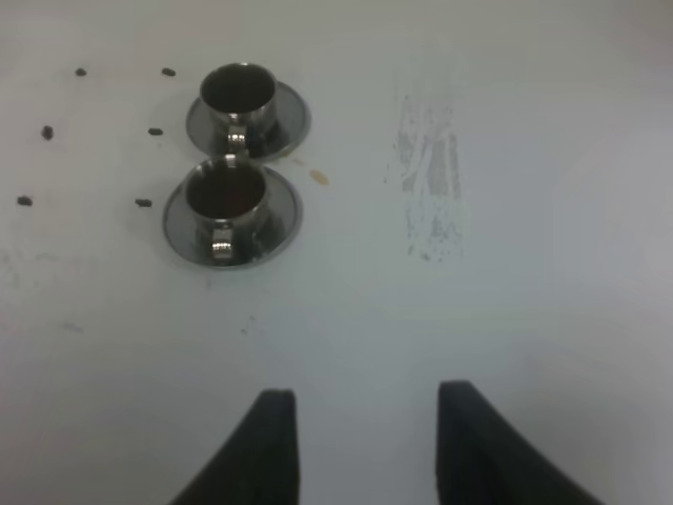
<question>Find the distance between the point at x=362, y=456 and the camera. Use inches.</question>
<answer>About 13.5in.</answer>
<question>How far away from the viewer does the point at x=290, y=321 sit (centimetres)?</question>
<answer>39.2cm, roughly.</answer>
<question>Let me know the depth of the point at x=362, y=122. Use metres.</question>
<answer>Roughly 0.488m from the viewpoint.</answer>
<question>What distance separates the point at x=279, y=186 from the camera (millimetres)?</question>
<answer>About 444mm.</answer>
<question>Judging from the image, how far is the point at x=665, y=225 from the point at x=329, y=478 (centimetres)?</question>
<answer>Around 27.5cm, point to point.</answer>
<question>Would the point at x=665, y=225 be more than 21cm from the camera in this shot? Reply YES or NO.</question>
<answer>YES.</answer>
